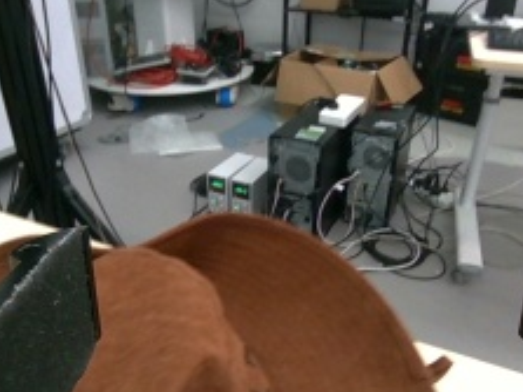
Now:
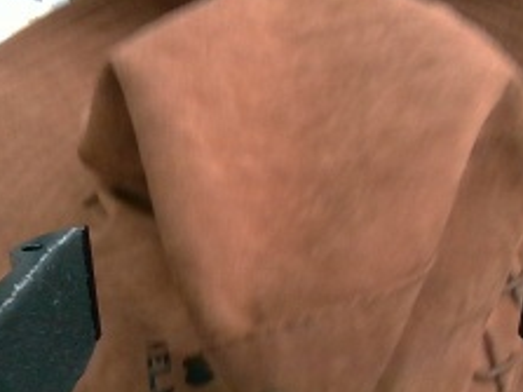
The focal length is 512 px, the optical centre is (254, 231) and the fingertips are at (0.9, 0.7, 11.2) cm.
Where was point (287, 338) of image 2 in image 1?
out of view
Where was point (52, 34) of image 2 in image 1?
[0, 258]
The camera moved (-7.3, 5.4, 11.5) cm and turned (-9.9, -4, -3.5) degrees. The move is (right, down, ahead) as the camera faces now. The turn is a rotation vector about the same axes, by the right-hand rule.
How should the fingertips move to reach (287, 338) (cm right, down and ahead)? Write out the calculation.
Same point in image 1: out of view, so can't triangulate
Depth by eye ≈ 9.9 cm
Right of the camera = (x - centre x) * depth / focal length = (287 - 254) * 9.9 / 512 = 0.6 cm
Down from the camera = (y - centre y) * depth / focal length = (338 - 231) * 9.9 / 512 = 2.1 cm
From the fingertips = (right, down, depth) - fingertips = (0.6, 2.1, 9.9) - (0.9, 0.7, 11.2) = (-0.3, 1.4, -1.3) cm
Between the fingers? yes
